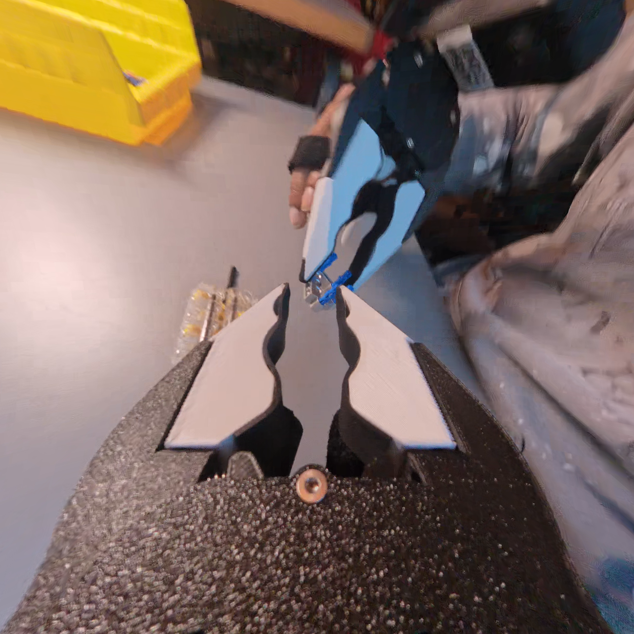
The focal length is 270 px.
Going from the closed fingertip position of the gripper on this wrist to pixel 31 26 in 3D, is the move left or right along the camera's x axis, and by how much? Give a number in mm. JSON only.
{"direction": "left", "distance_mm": 250}

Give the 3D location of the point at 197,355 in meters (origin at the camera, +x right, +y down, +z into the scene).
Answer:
(-0.040, 0.013, 0.089)

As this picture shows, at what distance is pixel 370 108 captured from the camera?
0.529 ft

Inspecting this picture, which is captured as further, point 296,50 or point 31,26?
point 296,50

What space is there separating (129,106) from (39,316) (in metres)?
0.24

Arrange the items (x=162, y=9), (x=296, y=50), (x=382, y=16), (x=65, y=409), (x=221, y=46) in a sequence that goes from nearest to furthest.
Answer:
(x=65, y=409) < (x=162, y=9) < (x=221, y=46) < (x=296, y=50) < (x=382, y=16)

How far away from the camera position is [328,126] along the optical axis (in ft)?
0.63

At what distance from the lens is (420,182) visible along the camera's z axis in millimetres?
193

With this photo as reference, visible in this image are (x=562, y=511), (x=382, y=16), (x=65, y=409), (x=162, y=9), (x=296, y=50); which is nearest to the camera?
(x=65, y=409)

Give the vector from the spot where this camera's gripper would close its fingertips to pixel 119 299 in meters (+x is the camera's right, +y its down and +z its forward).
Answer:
(-0.152, 0.001, 0.053)

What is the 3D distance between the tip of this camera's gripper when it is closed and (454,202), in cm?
42.2

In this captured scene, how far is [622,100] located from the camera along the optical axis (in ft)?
0.76

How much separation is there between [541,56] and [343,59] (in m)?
0.59

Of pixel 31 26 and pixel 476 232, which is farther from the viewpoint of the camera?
pixel 476 232

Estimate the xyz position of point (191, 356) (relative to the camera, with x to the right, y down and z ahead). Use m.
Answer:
(-0.041, 0.013, 0.088)

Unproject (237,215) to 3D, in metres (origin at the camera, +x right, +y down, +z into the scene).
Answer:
(-0.089, -0.115, 0.301)

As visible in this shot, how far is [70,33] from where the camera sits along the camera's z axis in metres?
0.23

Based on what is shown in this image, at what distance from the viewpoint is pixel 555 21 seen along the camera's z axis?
0.352ft

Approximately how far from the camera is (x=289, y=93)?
585mm

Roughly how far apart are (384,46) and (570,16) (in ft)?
3.25

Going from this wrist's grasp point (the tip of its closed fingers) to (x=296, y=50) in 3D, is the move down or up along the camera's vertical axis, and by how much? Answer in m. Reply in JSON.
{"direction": "up", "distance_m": 0.511}

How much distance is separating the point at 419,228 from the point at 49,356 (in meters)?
0.49

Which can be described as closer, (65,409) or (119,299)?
(65,409)

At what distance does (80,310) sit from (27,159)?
202 millimetres

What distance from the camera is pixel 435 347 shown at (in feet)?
0.87

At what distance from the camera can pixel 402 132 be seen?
171 mm

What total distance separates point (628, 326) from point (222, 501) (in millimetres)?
260
